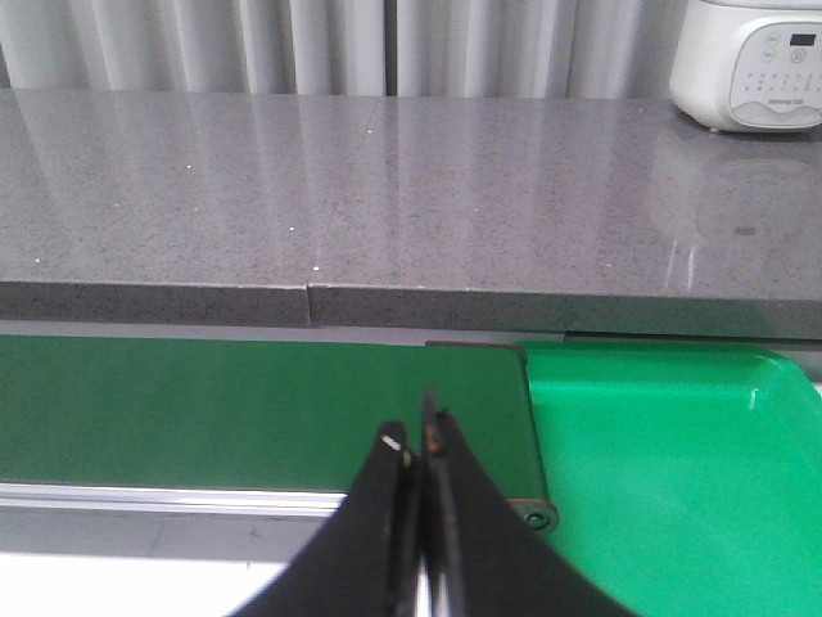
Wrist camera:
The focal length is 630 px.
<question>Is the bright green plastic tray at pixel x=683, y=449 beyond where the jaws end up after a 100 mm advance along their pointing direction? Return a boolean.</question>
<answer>True</answer>
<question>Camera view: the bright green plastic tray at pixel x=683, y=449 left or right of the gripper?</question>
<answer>right</answer>
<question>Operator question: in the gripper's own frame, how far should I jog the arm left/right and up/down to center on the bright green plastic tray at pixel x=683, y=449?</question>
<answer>Right 212 mm, then down 219 mm</answer>
